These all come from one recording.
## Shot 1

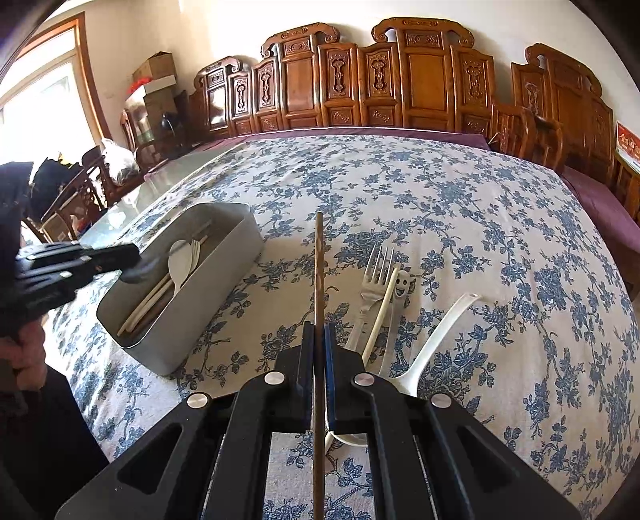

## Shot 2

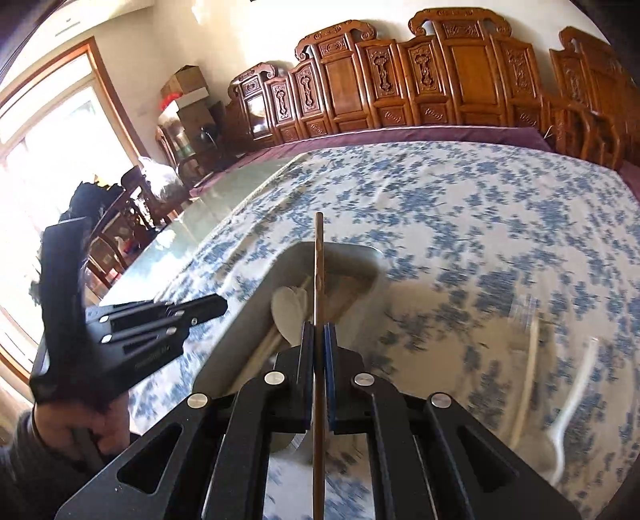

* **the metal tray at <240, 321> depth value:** 9.3 inches
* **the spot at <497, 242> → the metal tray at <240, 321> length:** 12.3 inches
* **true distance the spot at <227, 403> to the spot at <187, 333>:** 3.8 inches
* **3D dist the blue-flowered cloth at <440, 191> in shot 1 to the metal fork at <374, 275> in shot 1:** 8.2 inches
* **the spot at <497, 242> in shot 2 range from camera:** 9.7 inches
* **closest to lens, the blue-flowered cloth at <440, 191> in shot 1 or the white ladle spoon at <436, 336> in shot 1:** The white ladle spoon
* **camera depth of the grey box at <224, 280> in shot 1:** 9.3 inches
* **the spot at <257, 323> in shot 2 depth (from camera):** 10.0 inches
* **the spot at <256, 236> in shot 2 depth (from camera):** 17.5 inches
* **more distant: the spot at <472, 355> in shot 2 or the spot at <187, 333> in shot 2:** The spot at <472, 355> in shot 2
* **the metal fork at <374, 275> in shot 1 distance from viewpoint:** 9.3 inches
